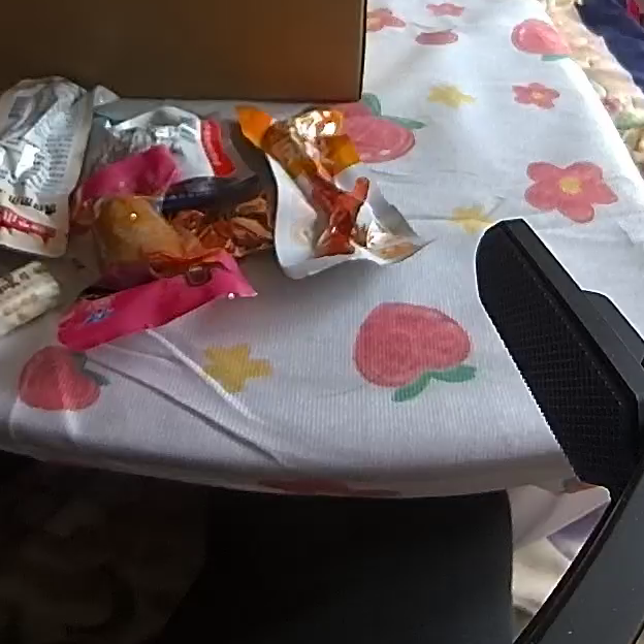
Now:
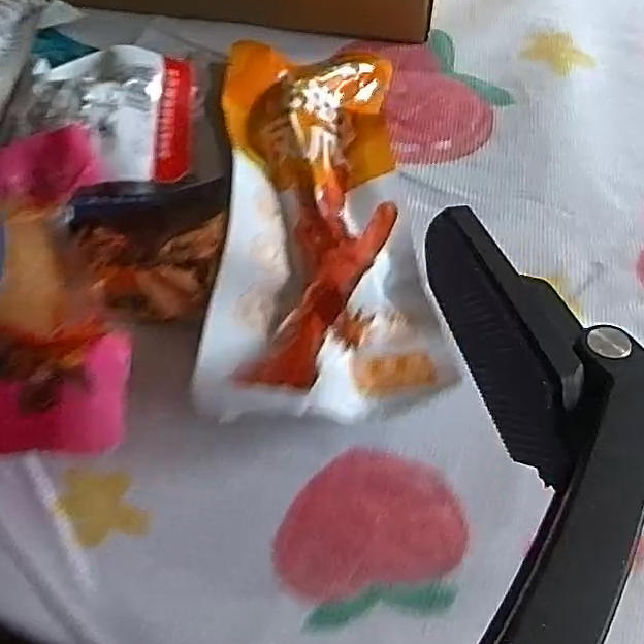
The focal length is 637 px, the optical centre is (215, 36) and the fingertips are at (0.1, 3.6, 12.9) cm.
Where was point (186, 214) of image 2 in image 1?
[241, 193]
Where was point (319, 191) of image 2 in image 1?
[321, 171]
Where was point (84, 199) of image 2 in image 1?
[169, 194]
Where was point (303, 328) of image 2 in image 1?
[334, 239]
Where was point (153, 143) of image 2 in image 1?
[207, 158]
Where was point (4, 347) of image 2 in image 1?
[157, 267]
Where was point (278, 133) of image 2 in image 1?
[284, 147]
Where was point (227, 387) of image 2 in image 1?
[305, 262]
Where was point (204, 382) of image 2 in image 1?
[288, 264]
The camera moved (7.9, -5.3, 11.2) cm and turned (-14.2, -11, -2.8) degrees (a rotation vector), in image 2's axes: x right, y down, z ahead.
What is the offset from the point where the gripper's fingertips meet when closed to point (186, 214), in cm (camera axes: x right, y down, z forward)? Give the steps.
Same point in image 1: (241, 193)
Lens distortion: small
Corrected for the turn = (241, 193) rotated by (14.2, 11, 2.8) degrees = (360, 38)
Shift in y = 38 − 214 = -176 px
Pixels from centre = 38 − 36 = 2 px
Depth = (focal length × move down − pixels from centre × move ahead) ÷ shift = (637 × (-5.3) − 2 × 11.2) ÷ (-176) = (-3376.1 − 22.4) ÷ (-176) = -3398.5 ÷ (-176) = 19.3 cm
Right of the camera = (x − centre x) × depth ÷ focal length = (186 − 215) × 19.3 ÷ 637 = -0.9 cm
Down from the camera = (y − centre y) × depth ÷ focal length = (214 − 36) × 19.3 ÷ 637 = 5.4 cm
Offset = (right, down, depth) − fingertips = (-0.9, 5.4, 19.3) − (0.1, 3.6, 12.9) = (-1.0, 1.8, 6.4) cm
Between the fingers? no
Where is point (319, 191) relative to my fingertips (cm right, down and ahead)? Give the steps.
Same point in image 1: (321, 171)
Lens distortion: small
Corrected for the turn = (321, 171) rotated by (14.2, 11, 2.8) degrees = (446, 22)
Shift in y = 22 − 191 = -169 px
Pixels from centre = 22 − 36 = -14 px
Depth = (focal length × move down − pixels from centre × move ahead) ÷ shift = (637 × (-5.3) − (-14) × 11.2) ÷ (-169) = (-3376.1 − (-156.8)) ÷ (-169) = -3219.3 ÷ (-169) = 19.0 cm
Right of the camera ≈ 3.2 cm
Down from the camera ≈ 4.8 cm
Offset = (right, down, depth) − fingertips = (3.2, 4.8, 19.0) − (0.1, 3.6, 12.9) = (3.1, 1.2, 6.1) cm
Between the fingers? no
